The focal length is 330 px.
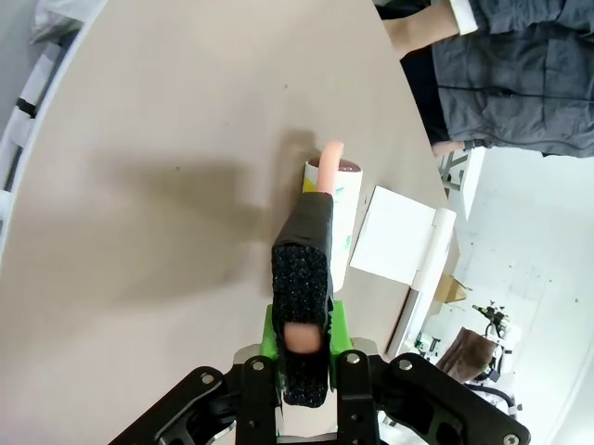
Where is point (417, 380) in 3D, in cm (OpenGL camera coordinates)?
(3.5, -4.4, -9.4)

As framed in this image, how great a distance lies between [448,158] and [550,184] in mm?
2374

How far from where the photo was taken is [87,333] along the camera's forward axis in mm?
143

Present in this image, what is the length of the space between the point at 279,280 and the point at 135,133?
98 mm

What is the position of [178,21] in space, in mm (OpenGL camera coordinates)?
(-60, 106, -131)

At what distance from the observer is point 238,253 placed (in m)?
0.22

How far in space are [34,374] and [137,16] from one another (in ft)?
0.58

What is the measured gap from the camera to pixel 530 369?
313.2 centimetres

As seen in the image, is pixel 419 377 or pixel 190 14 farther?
pixel 190 14

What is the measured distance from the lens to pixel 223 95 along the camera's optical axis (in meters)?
0.17

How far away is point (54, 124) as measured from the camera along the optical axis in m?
0.10

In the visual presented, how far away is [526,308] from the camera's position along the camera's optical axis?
3.28 meters

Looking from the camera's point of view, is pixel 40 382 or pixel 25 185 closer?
pixel 25 185

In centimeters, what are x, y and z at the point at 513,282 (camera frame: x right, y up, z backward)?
(248.3, -49.9, -340.8)

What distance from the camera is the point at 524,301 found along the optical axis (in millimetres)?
3307

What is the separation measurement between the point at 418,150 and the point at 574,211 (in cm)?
389.7

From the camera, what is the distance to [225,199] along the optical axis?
0.656 feet

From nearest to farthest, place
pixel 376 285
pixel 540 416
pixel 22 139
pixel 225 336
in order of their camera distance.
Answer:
1. pixel 22 139
2. pixel 225 336
3. pixel 376 285
4. pixel 540 416

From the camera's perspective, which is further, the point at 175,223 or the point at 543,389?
the point at 543,389

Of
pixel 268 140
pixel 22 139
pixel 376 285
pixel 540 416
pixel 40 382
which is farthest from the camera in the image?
pixel 540 416

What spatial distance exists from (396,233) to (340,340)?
11.59 inches

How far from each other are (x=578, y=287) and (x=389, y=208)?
4062mm

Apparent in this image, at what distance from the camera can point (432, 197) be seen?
27.09 inches
